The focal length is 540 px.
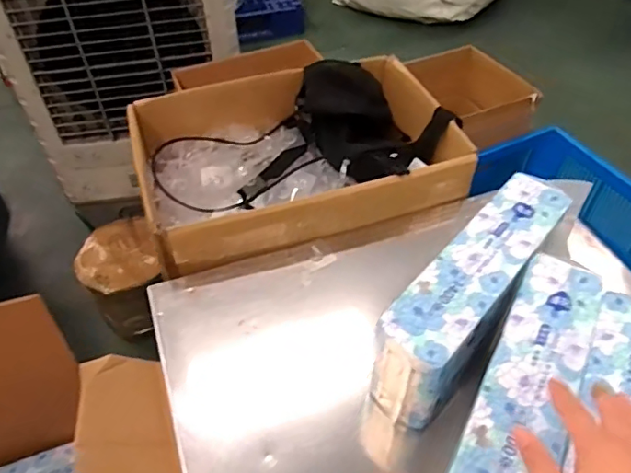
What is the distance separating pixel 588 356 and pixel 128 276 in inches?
50.50

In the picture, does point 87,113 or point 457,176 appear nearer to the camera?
point 457,176

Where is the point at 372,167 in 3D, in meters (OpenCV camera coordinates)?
(0.109, -0.131, 1.028)

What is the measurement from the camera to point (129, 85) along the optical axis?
1.473 meters

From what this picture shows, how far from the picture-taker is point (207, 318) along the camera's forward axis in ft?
2.664

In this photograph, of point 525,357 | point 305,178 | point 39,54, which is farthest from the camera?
point 39,54

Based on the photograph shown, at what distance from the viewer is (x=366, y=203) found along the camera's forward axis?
91.6cm

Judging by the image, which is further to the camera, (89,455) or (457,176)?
(457,176)

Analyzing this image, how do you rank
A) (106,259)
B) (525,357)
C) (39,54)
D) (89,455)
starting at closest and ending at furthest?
(525,357) → (89,455) → (39,54) → (106,259)

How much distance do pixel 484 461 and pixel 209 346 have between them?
419 millimetres

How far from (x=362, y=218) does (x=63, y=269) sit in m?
1.408

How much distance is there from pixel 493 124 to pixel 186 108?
2.927 ft

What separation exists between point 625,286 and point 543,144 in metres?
0.880

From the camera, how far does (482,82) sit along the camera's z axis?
1755 mm

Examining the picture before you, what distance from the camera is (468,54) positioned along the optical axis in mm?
1794

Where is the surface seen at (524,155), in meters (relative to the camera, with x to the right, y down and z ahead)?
(0.652, -0.251, 1.693)

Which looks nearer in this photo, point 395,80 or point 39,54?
point 395,80

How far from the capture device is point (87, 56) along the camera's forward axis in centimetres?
141.3

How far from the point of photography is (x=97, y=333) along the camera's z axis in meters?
1.822

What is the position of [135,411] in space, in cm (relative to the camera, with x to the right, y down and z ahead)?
(-23.3, 22.7, 70.3)

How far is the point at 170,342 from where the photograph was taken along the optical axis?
30.69 inches

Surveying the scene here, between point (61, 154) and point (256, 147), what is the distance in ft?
2.637

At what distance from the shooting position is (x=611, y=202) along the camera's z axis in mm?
1549
